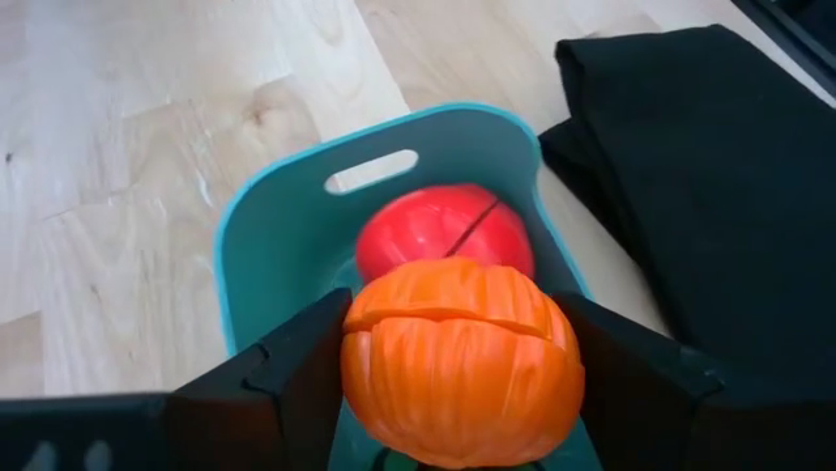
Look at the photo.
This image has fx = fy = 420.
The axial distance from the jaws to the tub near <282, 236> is 3.9 cm.
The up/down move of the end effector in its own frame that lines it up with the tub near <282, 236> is 0.7 cm up.
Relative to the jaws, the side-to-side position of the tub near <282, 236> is 5.7 cm to the left.
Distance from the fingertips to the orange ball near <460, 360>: 3.5 cm.
